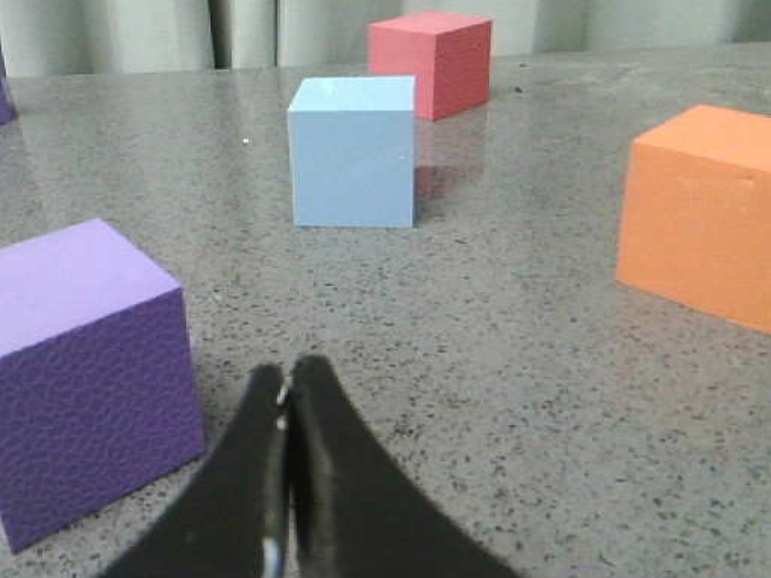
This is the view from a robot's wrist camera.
Which direction, left or right in the image, do you nudge the orange cube located at (699, 208) to move it farther from the purple cube located at (55, 330)? Return JSON.
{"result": "right"}
Suppose a light puff of air blows the purple cube located at (55, 330) slightly toward the camera's right. Do the purple cube located at (55, 330) and the orange cube located at (699, 208) end up closer together or further apart? Return JSON.
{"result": "closer together"}
